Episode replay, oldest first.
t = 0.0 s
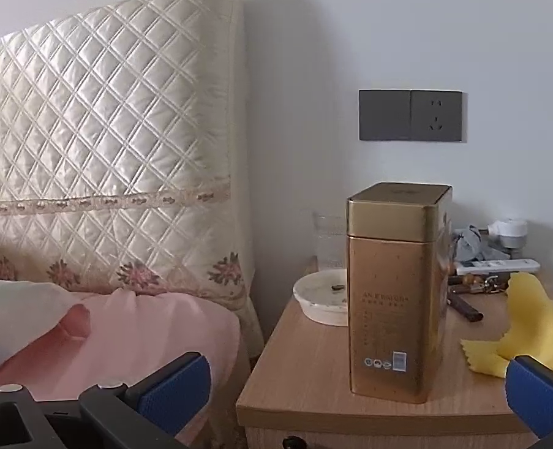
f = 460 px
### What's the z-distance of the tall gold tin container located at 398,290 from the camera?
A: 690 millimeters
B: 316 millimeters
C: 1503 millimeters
B

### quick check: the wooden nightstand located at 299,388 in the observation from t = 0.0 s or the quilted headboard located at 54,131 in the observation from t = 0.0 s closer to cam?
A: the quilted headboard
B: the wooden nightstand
B

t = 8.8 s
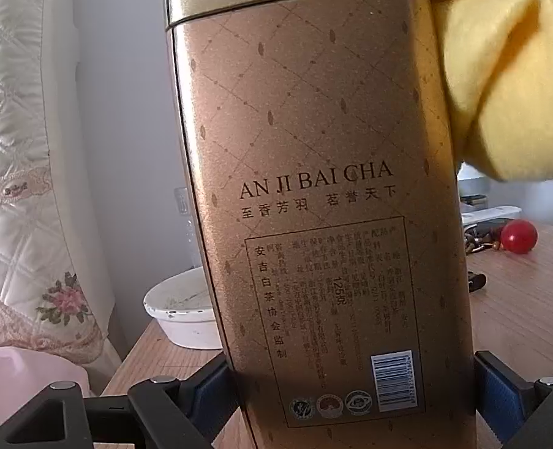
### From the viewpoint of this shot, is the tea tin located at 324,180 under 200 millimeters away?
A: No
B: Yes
B

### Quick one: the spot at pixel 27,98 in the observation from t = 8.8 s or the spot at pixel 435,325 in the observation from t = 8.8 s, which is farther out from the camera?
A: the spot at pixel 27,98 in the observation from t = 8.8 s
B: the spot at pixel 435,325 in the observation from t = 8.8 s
A

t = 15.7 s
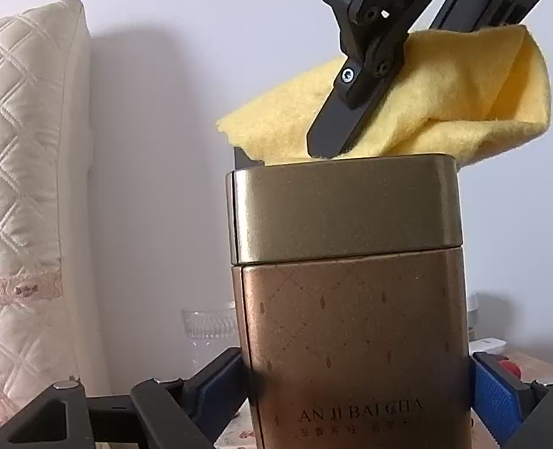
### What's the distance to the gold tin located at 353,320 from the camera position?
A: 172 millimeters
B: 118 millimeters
B

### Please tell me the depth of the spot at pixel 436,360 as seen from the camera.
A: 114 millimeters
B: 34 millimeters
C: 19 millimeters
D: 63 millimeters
A

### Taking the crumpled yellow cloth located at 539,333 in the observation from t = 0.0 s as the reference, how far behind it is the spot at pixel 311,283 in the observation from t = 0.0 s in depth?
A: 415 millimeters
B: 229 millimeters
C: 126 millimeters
B

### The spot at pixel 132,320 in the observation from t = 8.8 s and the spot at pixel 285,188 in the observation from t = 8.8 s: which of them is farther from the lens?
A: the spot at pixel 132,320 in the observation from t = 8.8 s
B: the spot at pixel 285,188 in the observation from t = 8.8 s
A

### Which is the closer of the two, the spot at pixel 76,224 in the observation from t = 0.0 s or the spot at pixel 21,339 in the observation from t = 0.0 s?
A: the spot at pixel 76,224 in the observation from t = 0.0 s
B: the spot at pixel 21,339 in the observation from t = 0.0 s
B

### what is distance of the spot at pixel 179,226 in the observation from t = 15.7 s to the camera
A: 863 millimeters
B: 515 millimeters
B

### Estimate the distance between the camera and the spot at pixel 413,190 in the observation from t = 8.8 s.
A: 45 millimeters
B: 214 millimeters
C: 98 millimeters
C

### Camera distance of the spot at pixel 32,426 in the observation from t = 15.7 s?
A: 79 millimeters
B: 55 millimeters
A

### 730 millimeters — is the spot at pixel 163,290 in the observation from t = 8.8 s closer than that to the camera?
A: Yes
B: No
A

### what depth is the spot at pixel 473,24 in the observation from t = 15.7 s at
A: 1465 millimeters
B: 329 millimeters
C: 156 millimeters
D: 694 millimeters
C

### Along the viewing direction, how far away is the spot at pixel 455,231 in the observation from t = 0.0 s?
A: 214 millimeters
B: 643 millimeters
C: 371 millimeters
B

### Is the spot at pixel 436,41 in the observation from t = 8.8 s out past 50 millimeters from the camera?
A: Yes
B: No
A

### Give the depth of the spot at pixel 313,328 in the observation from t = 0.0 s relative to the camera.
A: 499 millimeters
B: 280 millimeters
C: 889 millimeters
A

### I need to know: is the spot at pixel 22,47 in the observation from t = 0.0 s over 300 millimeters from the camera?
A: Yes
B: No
A

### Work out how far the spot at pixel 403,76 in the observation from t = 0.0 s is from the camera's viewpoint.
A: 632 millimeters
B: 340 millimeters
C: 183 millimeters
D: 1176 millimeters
A

